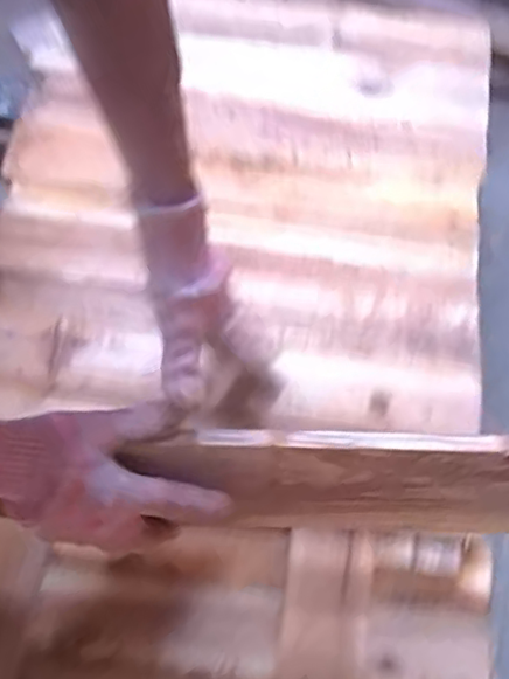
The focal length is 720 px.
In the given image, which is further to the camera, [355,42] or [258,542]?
[355,42]

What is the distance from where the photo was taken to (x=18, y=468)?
0.453 metres

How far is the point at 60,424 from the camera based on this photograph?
0.466 metres

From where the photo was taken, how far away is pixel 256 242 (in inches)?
27.51

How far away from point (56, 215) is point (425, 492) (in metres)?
0.437

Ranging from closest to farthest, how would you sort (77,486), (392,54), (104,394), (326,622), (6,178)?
(77,486) < (326,622) < (104,394) < (6,178) < (392,54)

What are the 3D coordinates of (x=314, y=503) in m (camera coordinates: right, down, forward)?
(0.042, 0.113, 0.496)

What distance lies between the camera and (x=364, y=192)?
73.1 cm

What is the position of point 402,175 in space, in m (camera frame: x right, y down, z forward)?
(0.152, -0.168, 0.744)

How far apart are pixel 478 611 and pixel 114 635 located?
0.305m

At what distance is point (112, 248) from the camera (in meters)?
0.688

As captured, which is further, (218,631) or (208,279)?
(218,631)

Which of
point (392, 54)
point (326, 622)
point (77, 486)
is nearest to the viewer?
point (77, 486)

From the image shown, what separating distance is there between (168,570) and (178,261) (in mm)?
290

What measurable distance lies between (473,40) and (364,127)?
0.188 meters

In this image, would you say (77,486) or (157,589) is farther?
(157,589)

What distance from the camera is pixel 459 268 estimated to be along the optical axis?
0.690 meters

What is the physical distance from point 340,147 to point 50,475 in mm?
463

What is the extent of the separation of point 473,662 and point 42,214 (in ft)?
1.828

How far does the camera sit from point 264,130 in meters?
0.756

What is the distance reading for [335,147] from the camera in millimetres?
749

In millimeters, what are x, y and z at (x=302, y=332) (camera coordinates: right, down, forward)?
(44, -6, 661)

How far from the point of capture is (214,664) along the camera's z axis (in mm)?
584
